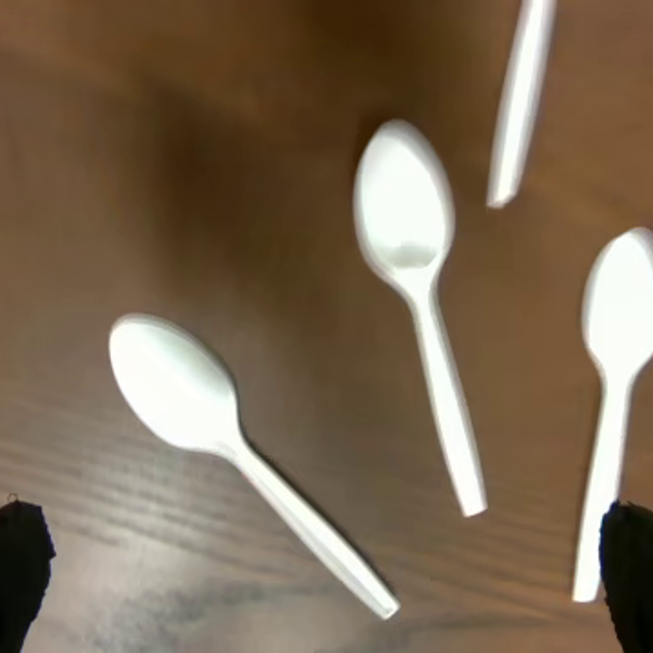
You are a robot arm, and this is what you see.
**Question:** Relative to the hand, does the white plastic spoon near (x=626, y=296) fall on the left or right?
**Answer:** right

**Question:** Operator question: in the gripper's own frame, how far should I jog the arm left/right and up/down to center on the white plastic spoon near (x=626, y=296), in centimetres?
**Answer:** 14.0 right / 3.1 down

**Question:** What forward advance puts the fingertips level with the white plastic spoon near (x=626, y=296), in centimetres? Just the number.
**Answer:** 17.3

